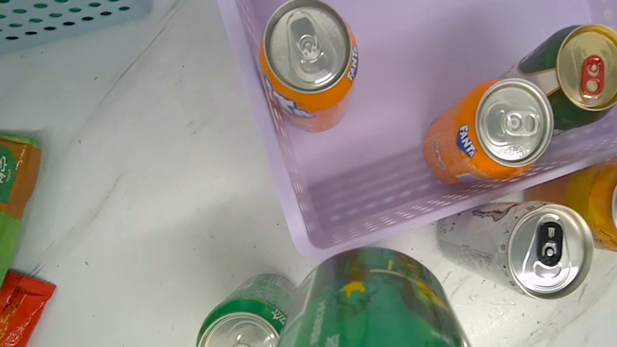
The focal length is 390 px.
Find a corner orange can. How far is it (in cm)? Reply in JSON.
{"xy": [309, 43], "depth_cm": 23.7}
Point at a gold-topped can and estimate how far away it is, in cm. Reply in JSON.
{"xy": [581, 65], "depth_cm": 25.5}
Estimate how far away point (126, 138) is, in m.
0.335
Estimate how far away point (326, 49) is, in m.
0.238
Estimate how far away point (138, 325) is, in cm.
34.6
